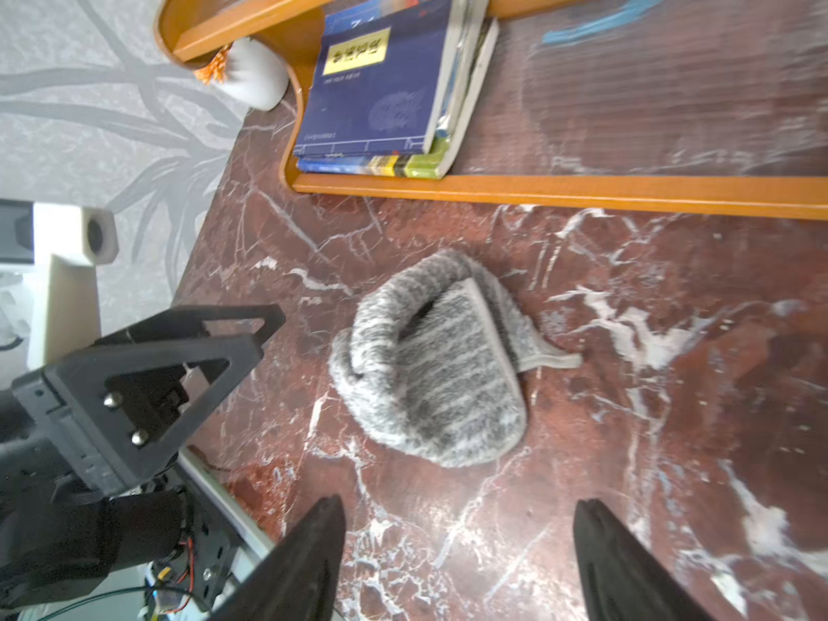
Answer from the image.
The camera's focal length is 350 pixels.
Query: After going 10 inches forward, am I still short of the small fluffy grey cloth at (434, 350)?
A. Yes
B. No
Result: B
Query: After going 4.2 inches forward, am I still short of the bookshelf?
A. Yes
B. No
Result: A
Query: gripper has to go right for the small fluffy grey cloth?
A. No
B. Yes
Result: A
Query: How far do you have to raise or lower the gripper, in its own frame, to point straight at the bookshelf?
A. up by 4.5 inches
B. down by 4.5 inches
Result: A
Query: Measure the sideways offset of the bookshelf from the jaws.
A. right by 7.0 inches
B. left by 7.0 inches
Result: A
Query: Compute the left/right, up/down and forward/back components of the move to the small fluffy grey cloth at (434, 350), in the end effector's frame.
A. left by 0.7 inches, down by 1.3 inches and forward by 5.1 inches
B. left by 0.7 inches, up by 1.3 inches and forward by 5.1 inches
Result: A
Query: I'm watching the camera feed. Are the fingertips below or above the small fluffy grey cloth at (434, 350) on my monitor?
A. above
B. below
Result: B
